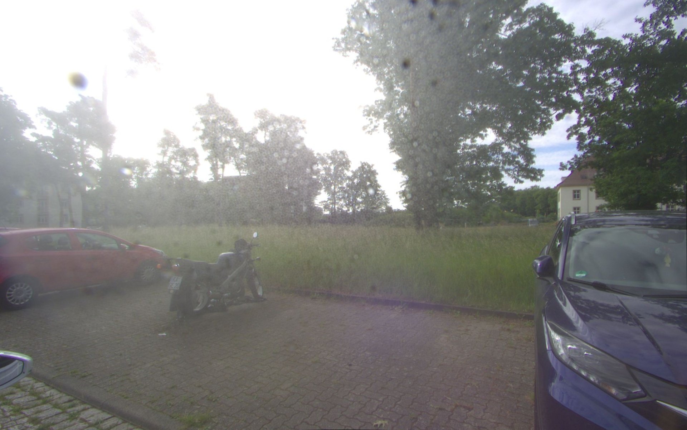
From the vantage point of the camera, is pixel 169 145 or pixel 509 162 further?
pixel 169 145

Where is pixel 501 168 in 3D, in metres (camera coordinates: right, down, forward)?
(12.31, -4.01, 27.42)

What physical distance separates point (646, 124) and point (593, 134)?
2818 centimetres

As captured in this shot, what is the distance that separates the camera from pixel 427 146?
20.8 m

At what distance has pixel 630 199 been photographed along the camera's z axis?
120 feet

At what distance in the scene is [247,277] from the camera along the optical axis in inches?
260

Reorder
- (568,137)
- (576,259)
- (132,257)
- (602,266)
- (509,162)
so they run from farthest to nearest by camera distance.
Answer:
(568,137)
(509,162)
(132,257)
(602,266)
(576,259)

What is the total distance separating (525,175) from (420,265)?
23429 millimetres

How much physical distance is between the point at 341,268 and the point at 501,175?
23857 millimetres

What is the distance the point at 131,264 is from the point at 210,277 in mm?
3975

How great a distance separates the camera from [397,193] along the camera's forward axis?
93.3ft

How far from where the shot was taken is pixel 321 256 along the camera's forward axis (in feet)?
27.5

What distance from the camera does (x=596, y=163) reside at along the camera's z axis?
41.5m

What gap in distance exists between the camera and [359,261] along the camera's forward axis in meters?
8.01

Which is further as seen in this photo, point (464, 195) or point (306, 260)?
point (464, 195)

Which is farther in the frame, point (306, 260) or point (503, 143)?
point (503, 143)

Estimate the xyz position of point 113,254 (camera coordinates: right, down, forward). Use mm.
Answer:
(-5318, 740, 8121)

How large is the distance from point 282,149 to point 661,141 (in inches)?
1806

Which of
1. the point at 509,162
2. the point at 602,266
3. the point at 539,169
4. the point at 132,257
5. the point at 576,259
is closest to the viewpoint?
the point at 576,259

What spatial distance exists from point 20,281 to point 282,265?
4934 millimetres

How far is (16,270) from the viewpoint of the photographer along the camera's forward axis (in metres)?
6.59

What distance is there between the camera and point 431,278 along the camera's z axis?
6871 millimetres

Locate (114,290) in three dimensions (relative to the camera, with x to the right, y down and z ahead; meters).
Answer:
(-5.37, 1.54, 8.22)
